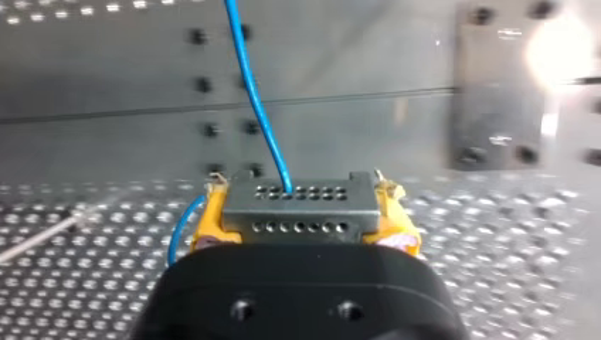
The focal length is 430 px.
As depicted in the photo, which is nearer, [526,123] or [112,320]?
[526,123]

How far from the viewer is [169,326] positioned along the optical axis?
72 millimetres

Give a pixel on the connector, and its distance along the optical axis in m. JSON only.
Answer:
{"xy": [298, 203], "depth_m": 0.118}

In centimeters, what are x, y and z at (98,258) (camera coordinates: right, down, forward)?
(-17.5, 6.6, 36.8)

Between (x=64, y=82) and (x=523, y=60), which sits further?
(x=64, y=82)

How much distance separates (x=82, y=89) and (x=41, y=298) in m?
0.20

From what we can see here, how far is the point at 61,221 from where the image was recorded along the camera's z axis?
363 mm

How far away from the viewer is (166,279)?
0.08m

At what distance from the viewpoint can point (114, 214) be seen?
0.35 meters

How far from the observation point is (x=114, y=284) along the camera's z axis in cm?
37.3

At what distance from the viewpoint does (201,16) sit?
0.950ft

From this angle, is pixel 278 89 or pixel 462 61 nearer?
pixel 462 61

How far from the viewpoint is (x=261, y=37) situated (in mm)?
286

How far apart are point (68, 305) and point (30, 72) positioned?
0.675 feet

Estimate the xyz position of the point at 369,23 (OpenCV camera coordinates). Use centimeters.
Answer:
(4.2, -10.0, 27.0)

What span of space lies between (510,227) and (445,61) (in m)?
0.12

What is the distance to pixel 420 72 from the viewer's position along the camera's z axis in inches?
10.71

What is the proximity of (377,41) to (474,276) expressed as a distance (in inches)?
6.99
